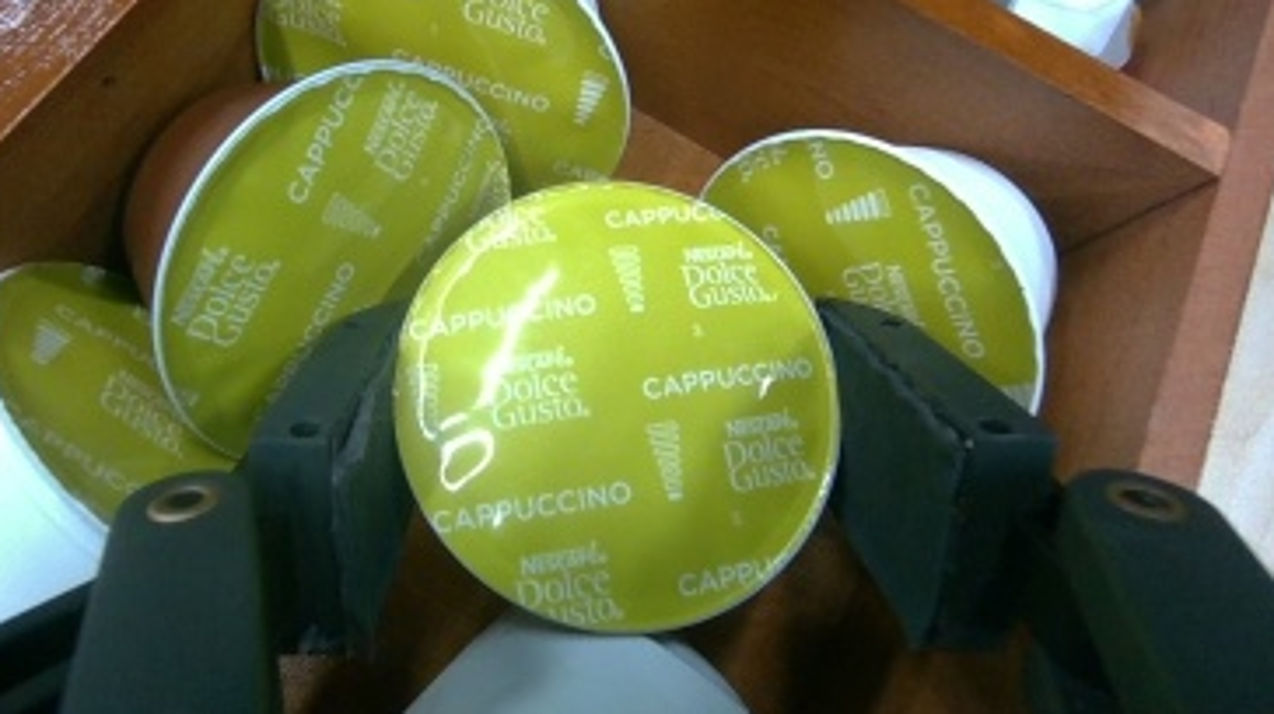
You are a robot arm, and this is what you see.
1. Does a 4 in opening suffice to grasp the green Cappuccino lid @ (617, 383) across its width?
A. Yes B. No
A
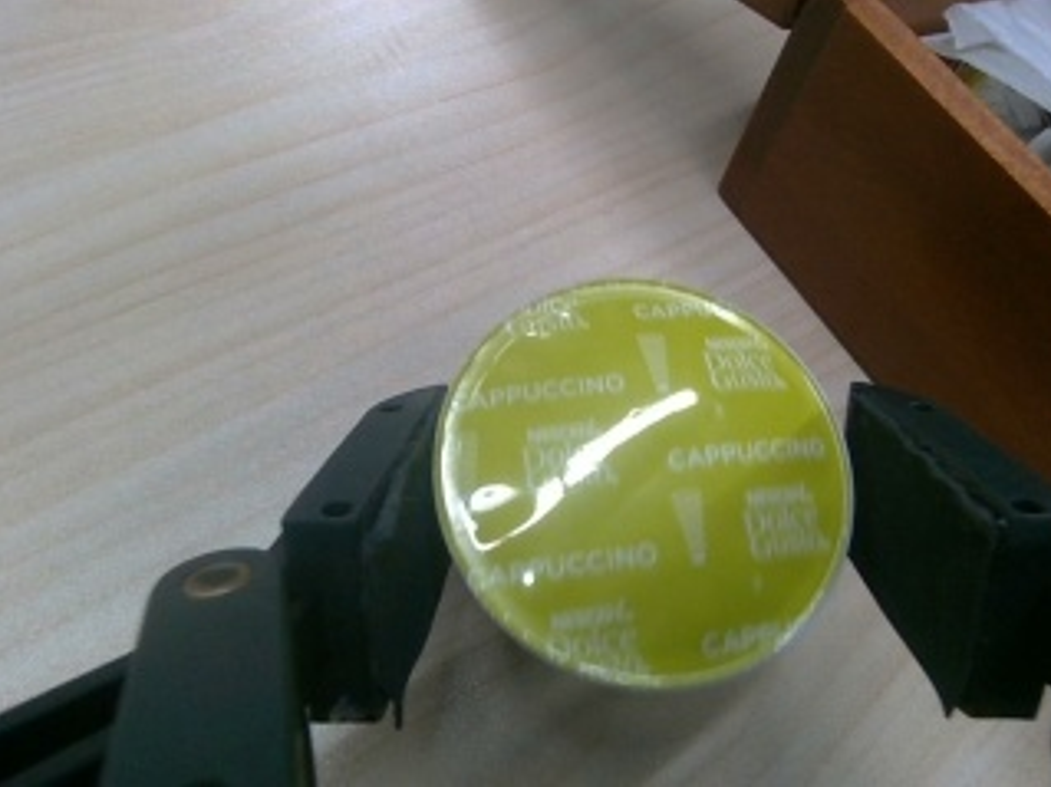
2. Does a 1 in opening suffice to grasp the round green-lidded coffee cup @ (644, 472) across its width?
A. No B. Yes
A
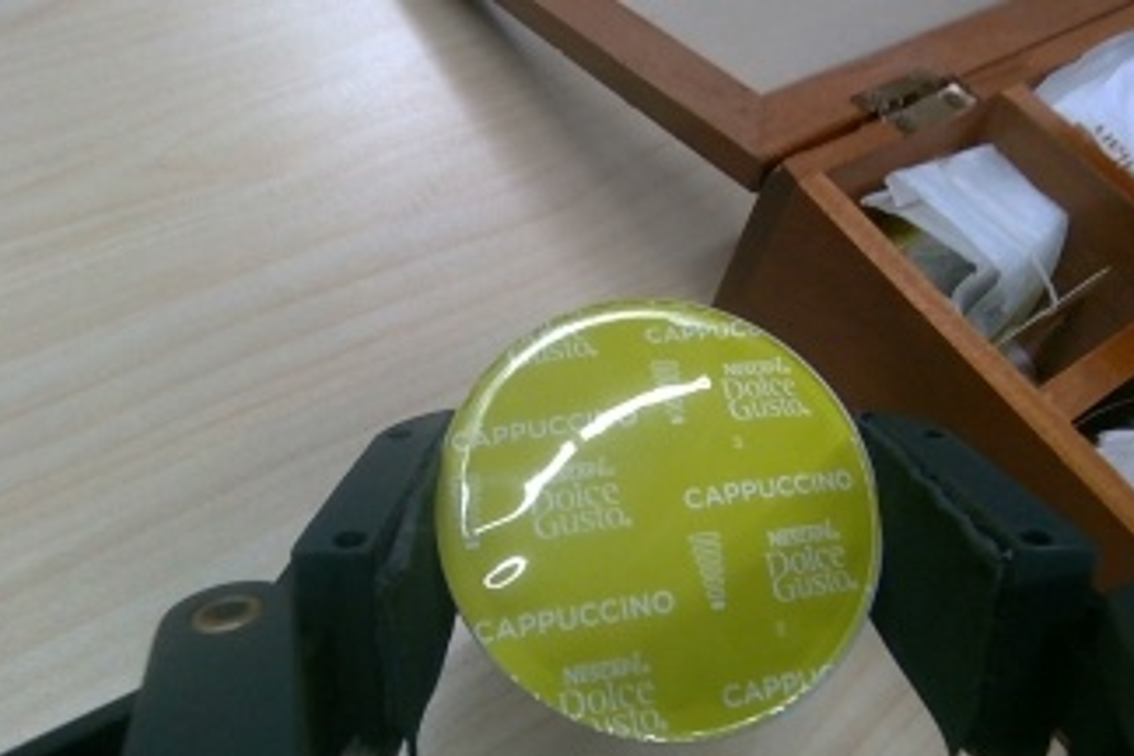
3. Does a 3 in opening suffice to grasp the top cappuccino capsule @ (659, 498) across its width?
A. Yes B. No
A
